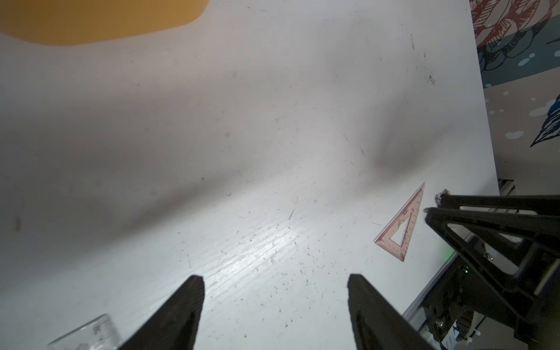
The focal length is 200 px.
**Question:** Is the pink triangle ruler at [407, 215] to your left, gripper-wise?
Options: No | Yes
**Answer:** No

**Question:** Give me the depth of the pink triangle ruler at [407, 215].
Options: 200 millimetres | 284 millimetres
**Answer:** 284 millimetres

